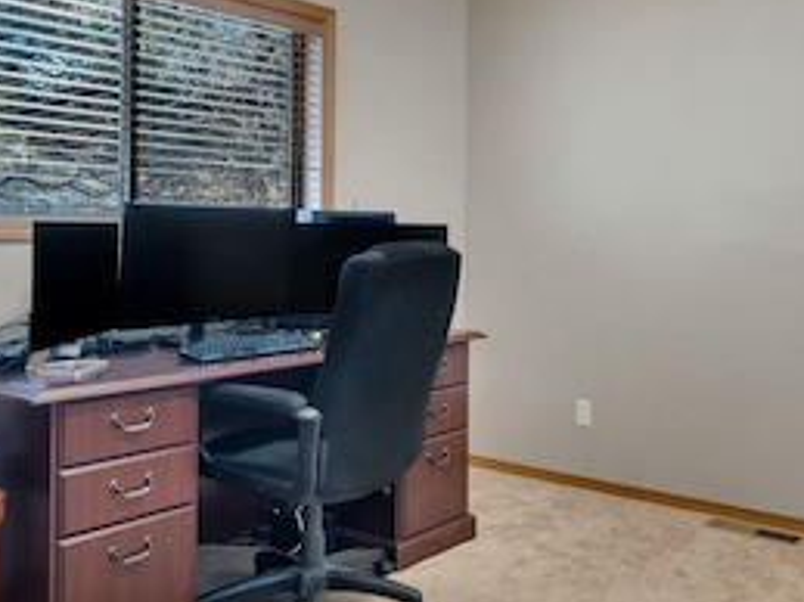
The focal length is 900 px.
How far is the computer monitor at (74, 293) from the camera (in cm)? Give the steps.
Endpoints: (72, 221), (72, 342)
Real size ~ 34.3 cm
Size in the image = 342 - 221 = 121 px
Distance = focal length * real size / size in the image = 900 * 34.3 / 121 = 255.1 cm
